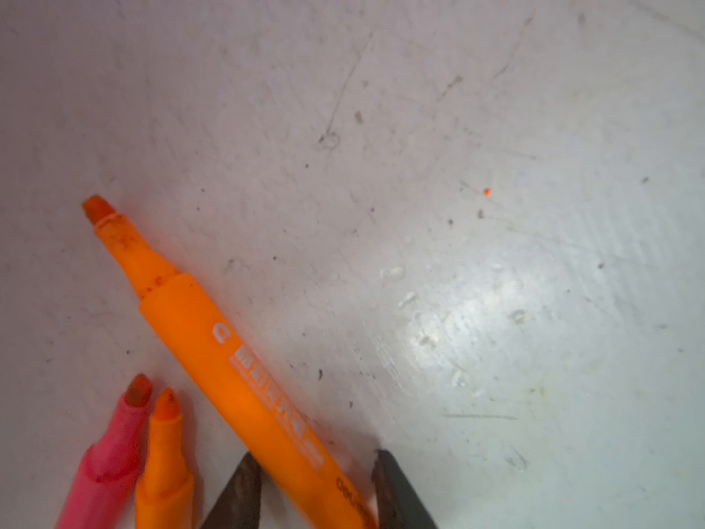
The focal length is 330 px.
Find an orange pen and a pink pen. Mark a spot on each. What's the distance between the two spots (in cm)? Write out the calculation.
Orange pen: pixel (165, 483), depth ≈ 8.7 cm
Pink pen: pixel (110, 465), depth ≈ 8.6 cm
Gap across the image ≈ 1.5 cm
Depth gap = 8.7 - 8.6 = 0.1 cm
Straight-line distance = √(gap across the image² + depth gap²) = √(1.5² + 0.1²) = 1.5 cm
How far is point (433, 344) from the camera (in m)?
0.090
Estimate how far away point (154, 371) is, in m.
0.092
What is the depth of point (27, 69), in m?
0.079
